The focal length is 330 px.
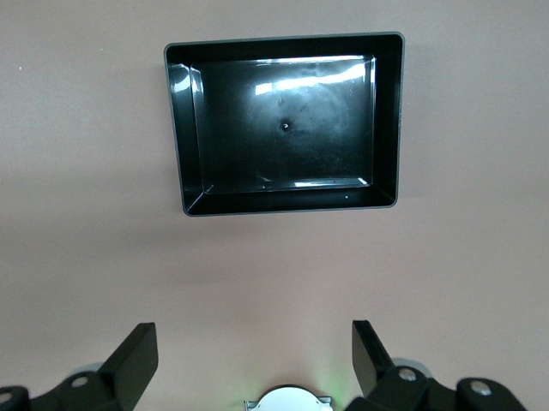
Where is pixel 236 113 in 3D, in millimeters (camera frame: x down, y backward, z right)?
(-157, -556, -68)

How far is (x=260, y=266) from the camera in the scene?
2.081 ft

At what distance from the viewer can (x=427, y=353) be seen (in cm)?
68.4

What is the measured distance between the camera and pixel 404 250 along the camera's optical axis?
62.0 centimetres

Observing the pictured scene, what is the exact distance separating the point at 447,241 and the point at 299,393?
43.1 centimetres

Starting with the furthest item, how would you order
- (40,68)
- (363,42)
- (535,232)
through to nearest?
(535,232)
(40,68)
(363,42)

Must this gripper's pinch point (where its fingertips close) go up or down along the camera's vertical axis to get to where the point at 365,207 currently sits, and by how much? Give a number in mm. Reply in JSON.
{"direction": "up", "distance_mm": 59}

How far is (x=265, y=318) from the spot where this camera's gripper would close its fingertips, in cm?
52.9

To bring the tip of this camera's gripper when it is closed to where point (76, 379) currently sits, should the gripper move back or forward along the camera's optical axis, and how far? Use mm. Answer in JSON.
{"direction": "back", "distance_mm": 61}

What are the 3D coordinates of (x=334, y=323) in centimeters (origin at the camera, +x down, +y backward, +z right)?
(23.5, -66.7, 11.6)

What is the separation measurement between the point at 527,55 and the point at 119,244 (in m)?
0.77

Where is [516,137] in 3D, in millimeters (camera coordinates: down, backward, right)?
(-118, -560, 409)

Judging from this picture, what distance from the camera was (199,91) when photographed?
1.791 feet

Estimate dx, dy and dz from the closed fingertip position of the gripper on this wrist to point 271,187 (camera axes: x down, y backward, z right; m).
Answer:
(-0.093, -0.427, 0.002)

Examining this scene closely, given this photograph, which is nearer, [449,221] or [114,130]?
[114,130]

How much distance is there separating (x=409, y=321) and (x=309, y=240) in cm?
27.1

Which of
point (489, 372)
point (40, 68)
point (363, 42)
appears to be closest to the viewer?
point (363, 42)

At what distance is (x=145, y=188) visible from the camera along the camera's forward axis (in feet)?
1.95

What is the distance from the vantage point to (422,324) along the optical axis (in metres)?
0.67

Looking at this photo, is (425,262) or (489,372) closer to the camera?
(425,262)

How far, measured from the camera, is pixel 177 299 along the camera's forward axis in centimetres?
65.6

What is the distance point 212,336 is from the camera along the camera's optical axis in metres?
0.68

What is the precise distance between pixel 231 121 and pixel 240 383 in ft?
1.80

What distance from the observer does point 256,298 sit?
653 millimetres

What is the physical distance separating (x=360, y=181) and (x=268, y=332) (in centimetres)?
35.6

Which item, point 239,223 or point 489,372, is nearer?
point 239,223

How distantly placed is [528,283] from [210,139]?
66.1 centimetres
